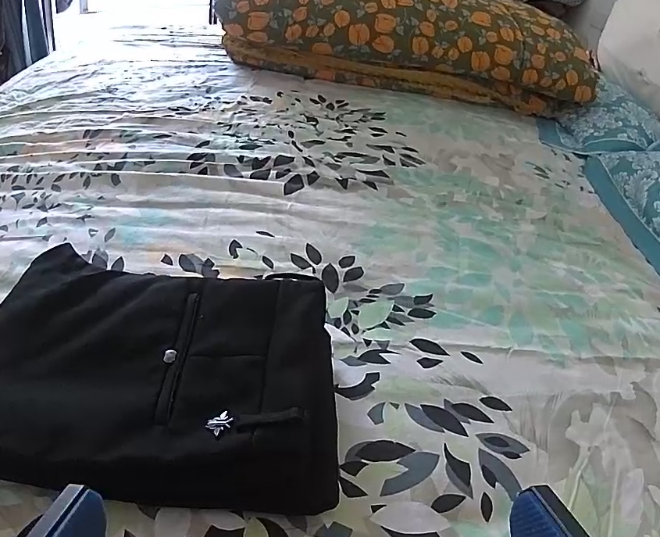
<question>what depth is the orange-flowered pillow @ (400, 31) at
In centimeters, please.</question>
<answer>approximately 101.7 centimetres</answer>
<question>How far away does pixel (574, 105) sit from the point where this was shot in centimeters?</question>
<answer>approximately 111.1 centimetres</answer>
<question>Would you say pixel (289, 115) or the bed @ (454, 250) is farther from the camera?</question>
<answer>pixel (289, 115)</answer>
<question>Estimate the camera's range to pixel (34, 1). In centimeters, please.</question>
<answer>approximately 213.2 centimetres</answer>
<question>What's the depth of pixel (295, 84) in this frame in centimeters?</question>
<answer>approximately 107.7 centimetres</answer>
